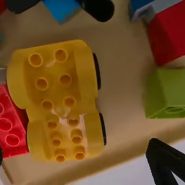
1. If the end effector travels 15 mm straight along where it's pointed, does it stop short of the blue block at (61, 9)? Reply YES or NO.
YES
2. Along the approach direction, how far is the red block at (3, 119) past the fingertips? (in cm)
3.3 cm or so.
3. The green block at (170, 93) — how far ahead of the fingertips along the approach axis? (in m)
Looks like 0.023 m.
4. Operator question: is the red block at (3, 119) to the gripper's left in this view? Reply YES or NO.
YES
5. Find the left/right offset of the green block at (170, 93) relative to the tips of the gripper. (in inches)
Probably 2.6 in right.
